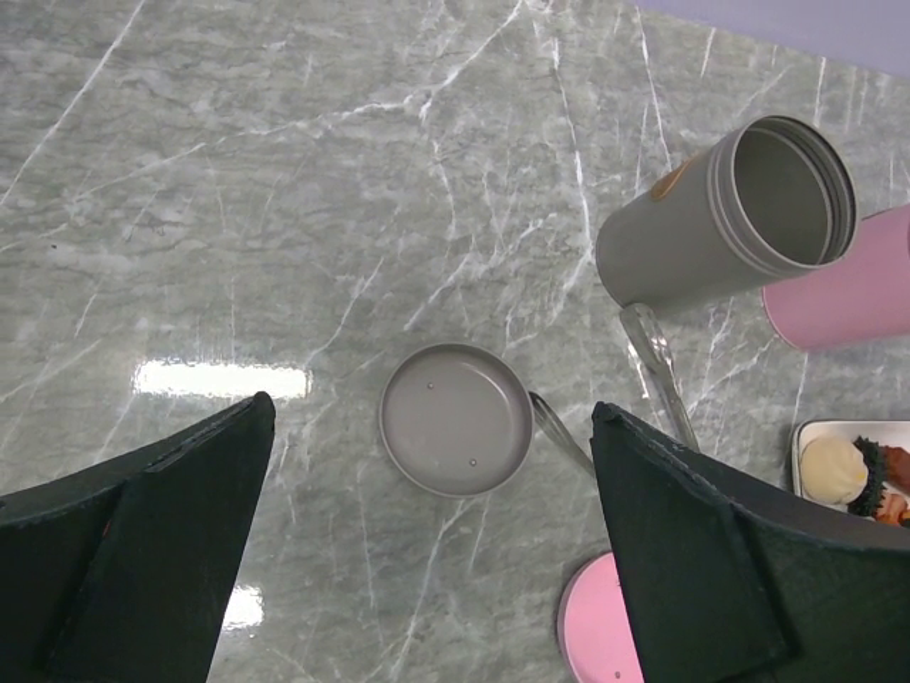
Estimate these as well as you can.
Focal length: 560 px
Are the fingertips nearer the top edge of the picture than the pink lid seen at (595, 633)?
Yes.
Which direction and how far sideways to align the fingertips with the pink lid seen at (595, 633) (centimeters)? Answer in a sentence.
The sideways correction needed to align the end effector with the pink lid seen at (595, 633) is 11.3 centimeters right.
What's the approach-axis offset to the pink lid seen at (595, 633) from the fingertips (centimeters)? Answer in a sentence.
Along the tool axis, the pink lid seen at (595, 633) sits beyond the tool tip by 1.8 centimeters.
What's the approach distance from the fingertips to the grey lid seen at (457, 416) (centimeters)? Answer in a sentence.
The approach depth from the fingertips to the grey lid seen at (457, 416) is about 14.4 centimeters.
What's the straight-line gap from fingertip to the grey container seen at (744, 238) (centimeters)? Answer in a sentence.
Measured at the fingertips, my distance to the grey container seen at (744, 238) is 28.0 centimeters.
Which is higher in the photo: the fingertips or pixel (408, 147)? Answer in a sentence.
Pixel (408, 147) is higher in the photo.
